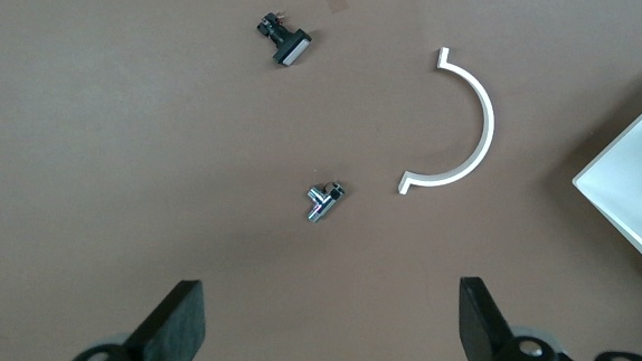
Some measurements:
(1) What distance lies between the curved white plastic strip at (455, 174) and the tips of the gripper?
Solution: approx 41.5 cm
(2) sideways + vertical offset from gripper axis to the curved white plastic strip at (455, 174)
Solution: right by 13.1 cm / down by 3.7 cm
